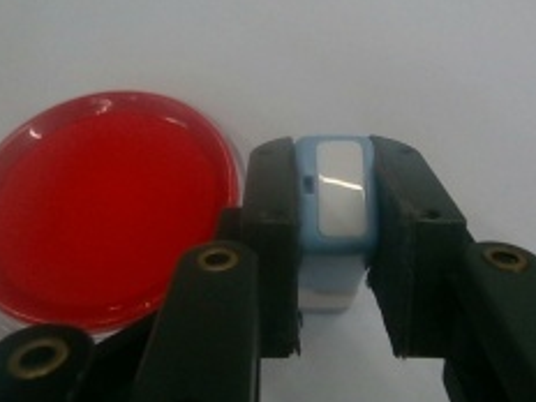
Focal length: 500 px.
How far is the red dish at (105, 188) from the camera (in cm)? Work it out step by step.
True span ~ 7.4 cm
Opposite edges: (9, 315), (174, 100)
Span in the image = sqrt((174 - 9)**2 + (315 - 100)**2) = 271 px
Distance = focal length * true span / span in the image = 500 * 7.4 / 271 = 13.7 cm
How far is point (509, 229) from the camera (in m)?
0.152
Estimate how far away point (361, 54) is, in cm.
19.4
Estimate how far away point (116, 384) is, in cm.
6.2
